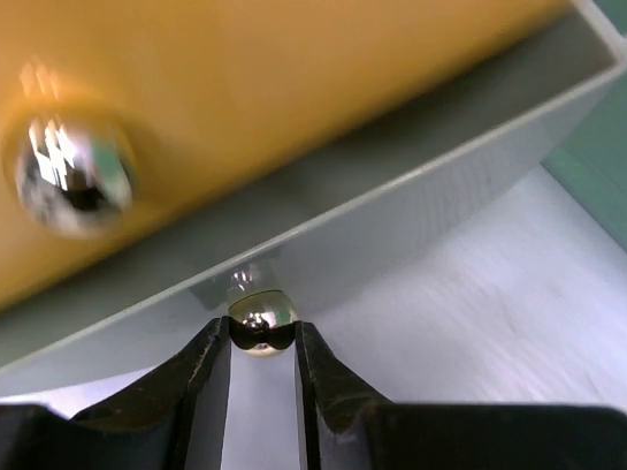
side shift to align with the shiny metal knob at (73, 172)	0.03 m left
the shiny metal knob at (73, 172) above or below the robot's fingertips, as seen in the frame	above
